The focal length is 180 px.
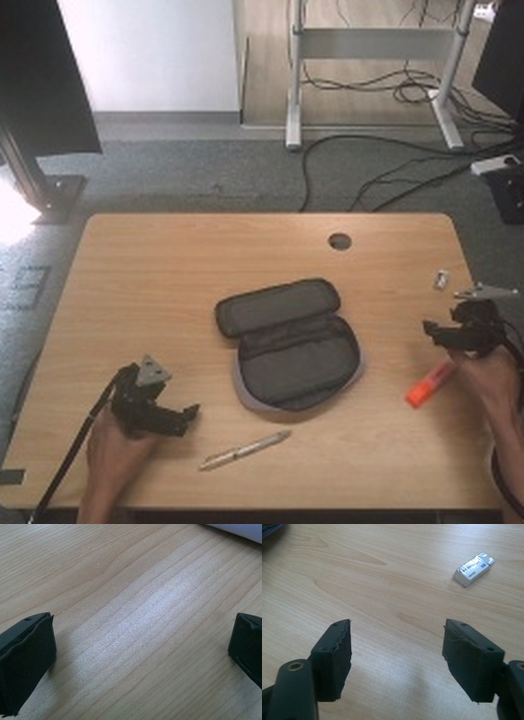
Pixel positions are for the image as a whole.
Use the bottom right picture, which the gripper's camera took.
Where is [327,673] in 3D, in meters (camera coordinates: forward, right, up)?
(0.069, -0.026, -0.020)

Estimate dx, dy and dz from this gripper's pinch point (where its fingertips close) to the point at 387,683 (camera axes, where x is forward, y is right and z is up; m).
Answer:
(0.020, -0.006, -0.039)

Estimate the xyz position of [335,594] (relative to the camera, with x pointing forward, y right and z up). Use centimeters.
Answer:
(16.8, -5.6, 2.7)

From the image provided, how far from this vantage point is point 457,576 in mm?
180

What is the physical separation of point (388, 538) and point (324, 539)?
0.247 feet

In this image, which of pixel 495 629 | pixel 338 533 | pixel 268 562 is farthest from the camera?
pixel 338 533

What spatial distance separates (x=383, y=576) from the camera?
0.595 ft

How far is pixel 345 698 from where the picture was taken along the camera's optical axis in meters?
0.13

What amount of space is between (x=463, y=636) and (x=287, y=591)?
16.2 centimetres

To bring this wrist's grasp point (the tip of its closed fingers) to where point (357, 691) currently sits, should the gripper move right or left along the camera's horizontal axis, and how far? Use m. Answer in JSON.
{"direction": "left", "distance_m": 0.028}

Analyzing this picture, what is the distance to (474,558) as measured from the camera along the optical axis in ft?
0.61

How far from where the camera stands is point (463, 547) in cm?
20.9

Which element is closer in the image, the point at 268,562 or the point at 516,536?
the point at 268,562

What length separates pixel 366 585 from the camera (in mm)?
175

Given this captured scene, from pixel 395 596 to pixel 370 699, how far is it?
93 mm

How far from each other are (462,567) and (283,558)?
0.620 ft

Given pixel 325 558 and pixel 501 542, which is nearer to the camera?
pixel 325 558

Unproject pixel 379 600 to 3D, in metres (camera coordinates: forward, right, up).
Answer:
(0.167, -0.013, 0.020)

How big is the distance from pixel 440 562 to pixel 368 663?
5.25 inches

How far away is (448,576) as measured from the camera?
0.19 m

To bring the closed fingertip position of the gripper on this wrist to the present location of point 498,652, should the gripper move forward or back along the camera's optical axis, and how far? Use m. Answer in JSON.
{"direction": "back", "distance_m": 0.042}

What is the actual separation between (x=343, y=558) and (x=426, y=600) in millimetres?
101

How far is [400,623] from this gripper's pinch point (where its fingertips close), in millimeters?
45

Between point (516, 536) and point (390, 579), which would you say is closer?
point (390, 579)

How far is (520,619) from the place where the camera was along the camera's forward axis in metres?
0.17

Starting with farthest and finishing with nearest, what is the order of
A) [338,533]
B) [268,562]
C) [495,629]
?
[338,533], [268,562], [495,629]

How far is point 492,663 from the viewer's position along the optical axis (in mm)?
72
